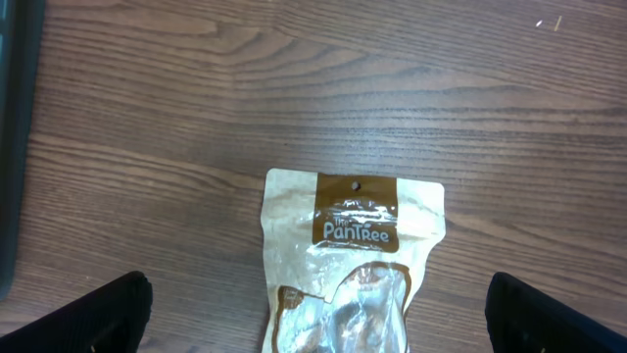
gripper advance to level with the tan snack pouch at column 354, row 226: 5.7 inches.
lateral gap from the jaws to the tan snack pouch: Right by 1.3 inches.
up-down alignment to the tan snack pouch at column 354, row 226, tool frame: Down by 3.1 inches.
